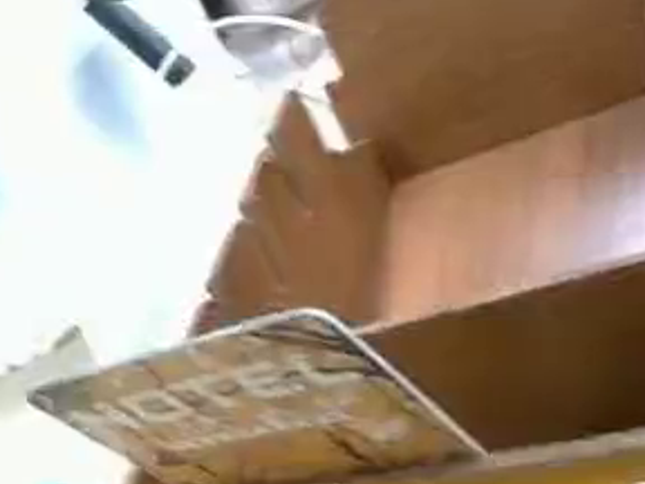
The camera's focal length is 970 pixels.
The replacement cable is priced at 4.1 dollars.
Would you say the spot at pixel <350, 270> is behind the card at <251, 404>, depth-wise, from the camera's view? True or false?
true
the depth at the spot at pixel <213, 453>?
14.4 cm
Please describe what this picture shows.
The picture shows a flat, rounded-corner sign or card with large pale lettering in front of a brown wooden structure, with a dark elongated object and a blurred, partly clear object near the top against a bright white background.
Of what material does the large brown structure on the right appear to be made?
Wood or a wood-like material
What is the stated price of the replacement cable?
The stated price of the replacement cable is 4.1 dollars.
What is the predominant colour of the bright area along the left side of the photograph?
White
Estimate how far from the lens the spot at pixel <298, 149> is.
24.7 cm
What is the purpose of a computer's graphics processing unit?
A graphics processing unit renders images and performs many calculations in parallel.
